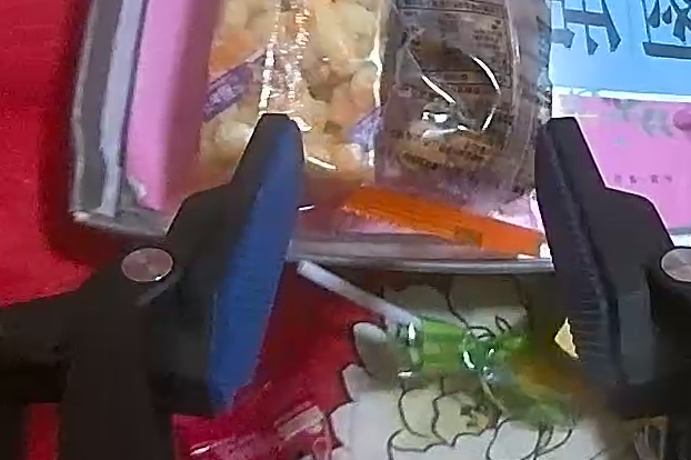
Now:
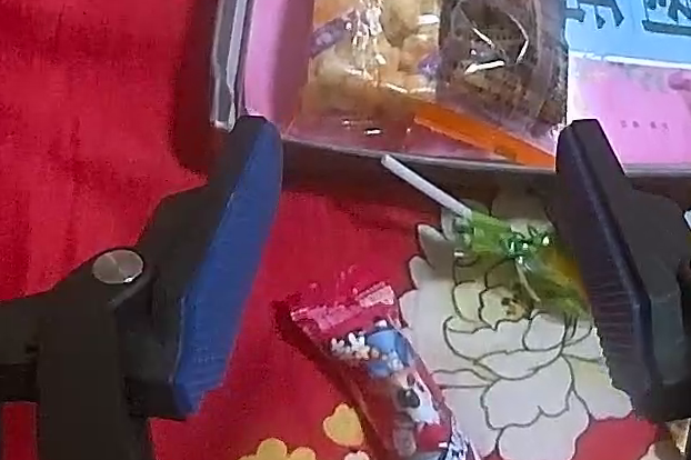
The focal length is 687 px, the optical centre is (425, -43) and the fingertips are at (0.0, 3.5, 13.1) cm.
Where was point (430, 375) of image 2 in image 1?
out of view
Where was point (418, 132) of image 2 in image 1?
[350, 220]
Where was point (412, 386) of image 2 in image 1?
out of view
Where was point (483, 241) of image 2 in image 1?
[437, 358]
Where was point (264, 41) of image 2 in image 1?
[156, 87]
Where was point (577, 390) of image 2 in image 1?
out of view
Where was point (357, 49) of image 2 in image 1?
[265, 109]
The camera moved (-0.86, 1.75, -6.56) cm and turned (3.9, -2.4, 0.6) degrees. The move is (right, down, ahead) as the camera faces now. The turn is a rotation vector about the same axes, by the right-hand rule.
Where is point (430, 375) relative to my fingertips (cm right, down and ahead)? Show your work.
In image 1: out of view, so can't triangulate
Depth ≈ 18.8 cm
Right of the camera ≈ 0.1 cm
Down from the camera ≈ 13.2 cm
From the fingertips = (right, down, depth) − fingertips = (0.1, 13.2, 18.8) − (0.0, 3.5, 13.1) = (0.1, 9.7, 5.7) cm
Is that point where the fingertips would close? no
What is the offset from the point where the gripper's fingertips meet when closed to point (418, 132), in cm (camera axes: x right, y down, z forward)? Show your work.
In image 1: (350, 220)
Lens distortion: significant, but it mostly cancels in the depth
Corrected for the turn = (350, 220) rotated by (-3.9, 2.4, -0.6) degrees = (380, 275)
Parallax in y = 275 − 132 = 143 px
Pixels from centre = 275 − (-43) = 318 px
Depth = (focal length × move down − pixels from centre × move ahead) / parallax = (687 × 1.75 − 318 × (-6.56)) / 143 = (1202.25 − (-2086.08)) / 143 = 3288.33 / 143 = 23.0 cm
Right of the camera ≈ -0.3 cm
Down from the camera ≈ 6.0 cm
From the fingertips = (right, down, depth) − fingertips = (-0.3, 6.0, 23.0) − (0.0, 3.5, 13.1) = (-0.3, 2.5, 9.9) cm
Is that point where the fingertips would close? no
